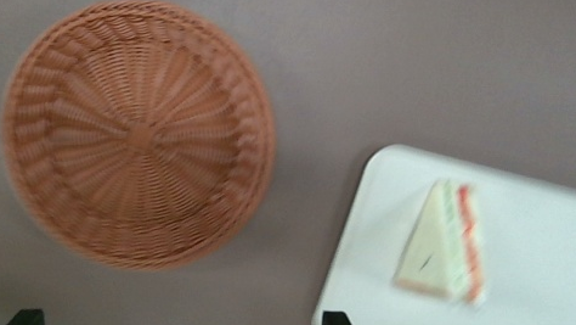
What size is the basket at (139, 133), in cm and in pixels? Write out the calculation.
Actual span ≈ 29.0 cm
Edges: (3, 135), (274, 135)
Span in the image = 274 - 3 = 271 px
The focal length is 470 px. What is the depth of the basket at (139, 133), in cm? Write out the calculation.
Depth = focal length * actual span / span in the image = 470 * 29.0 / 271 = 50.3 cm
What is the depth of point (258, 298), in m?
0.606
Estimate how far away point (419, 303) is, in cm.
60.9
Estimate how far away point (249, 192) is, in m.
0.518
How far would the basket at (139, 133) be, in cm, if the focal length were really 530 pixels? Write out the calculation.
Depth = focal length * actual span / span in the image = 530 * 29.0 / 271 = 56.7 cm
